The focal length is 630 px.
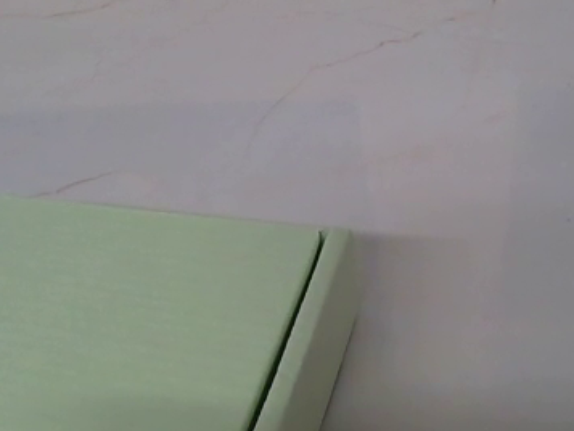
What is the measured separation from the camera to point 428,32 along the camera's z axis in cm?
31.6

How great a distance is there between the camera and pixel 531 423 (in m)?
0.167

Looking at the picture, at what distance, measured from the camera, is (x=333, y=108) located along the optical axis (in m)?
0.287

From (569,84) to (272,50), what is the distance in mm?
145

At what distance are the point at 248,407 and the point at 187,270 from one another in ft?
0.156

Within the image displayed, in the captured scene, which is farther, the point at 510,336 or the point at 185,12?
the point at 185,12

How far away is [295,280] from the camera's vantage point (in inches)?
6.51

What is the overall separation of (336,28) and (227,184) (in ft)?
0.395

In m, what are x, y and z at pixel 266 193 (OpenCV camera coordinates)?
(-0.008, -0.008, 0.256)

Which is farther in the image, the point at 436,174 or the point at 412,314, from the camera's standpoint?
the point at 436,174

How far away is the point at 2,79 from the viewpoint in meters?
0.365

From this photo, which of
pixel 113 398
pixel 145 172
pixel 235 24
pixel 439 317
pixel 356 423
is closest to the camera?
pixel 113 398

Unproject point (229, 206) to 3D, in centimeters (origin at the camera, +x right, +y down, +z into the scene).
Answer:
(-2.3, -0.3, 25.5)

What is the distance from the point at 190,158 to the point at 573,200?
0.157 meters

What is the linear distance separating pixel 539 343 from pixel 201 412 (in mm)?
104

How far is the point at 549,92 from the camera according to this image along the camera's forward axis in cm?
26.6

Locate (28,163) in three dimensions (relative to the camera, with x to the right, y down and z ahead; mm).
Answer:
(-120, -24, 303)

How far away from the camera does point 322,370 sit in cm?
16.9

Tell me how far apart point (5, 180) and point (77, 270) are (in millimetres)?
136

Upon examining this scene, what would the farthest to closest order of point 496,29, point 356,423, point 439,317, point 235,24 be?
point 235,24, point 496,29, point 439,317, point 356,423

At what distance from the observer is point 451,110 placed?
271 millimetres

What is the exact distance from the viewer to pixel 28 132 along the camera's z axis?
322 millimetres

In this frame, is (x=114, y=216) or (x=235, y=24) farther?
(x=235, y=24)
